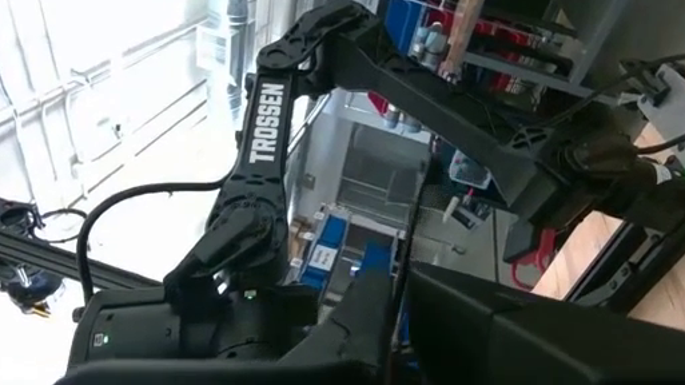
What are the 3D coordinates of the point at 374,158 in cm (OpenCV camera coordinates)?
(34.0, -35.5, 455.5)

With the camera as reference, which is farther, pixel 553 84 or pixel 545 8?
pixel 545 8

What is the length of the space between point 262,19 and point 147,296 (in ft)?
13.718

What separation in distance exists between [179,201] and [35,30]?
6.235ft

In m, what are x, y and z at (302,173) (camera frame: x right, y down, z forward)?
(-0.435, -0.210, 4.784)

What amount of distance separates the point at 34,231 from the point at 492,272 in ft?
9.967

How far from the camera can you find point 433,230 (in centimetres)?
444.5

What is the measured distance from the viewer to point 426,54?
9.779ft

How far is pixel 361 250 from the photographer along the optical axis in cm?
469.3

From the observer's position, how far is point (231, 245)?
0.983 ft

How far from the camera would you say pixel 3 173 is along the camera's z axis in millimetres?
2483

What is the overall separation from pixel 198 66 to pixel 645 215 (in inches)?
159.15

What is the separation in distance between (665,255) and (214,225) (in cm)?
39.9

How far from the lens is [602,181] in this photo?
0.365m

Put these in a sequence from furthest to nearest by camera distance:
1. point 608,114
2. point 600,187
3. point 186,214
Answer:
point 186,214 > point 608,114 > point 600,187

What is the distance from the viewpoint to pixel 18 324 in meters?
2.712

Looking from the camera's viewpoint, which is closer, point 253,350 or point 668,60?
point 253,350

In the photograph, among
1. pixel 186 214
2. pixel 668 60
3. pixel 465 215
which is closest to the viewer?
pixel 668 60

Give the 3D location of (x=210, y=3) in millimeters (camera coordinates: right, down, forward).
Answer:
(-1077, -1542, 3594)

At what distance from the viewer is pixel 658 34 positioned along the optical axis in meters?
2.057

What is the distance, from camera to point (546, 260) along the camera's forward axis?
7.193ft

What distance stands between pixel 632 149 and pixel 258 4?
405.0cm

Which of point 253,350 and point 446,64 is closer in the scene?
point 253,350
